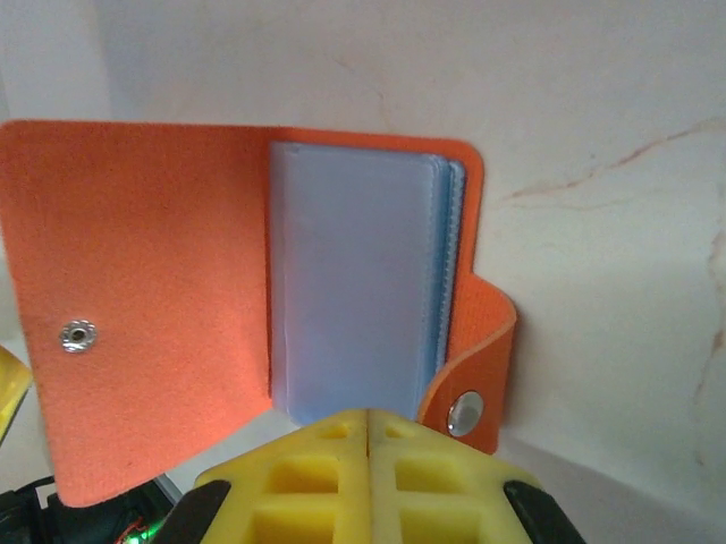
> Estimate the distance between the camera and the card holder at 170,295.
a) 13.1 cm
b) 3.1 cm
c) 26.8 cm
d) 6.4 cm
a) 13.1 cm
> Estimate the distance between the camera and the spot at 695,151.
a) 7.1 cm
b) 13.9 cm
a) 7.1 cm
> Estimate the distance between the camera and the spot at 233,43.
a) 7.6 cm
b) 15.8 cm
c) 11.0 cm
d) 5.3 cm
b) 15.8 cm
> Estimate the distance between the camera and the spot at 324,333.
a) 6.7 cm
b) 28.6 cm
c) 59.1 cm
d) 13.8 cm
d) 13.8 cm
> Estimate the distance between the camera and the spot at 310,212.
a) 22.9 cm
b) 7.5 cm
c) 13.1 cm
c) 13.1 cm
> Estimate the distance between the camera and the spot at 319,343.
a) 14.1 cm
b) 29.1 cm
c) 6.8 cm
a) 14.1 cm
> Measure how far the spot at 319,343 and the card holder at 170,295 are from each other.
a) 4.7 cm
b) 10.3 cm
a) 4.7 cm
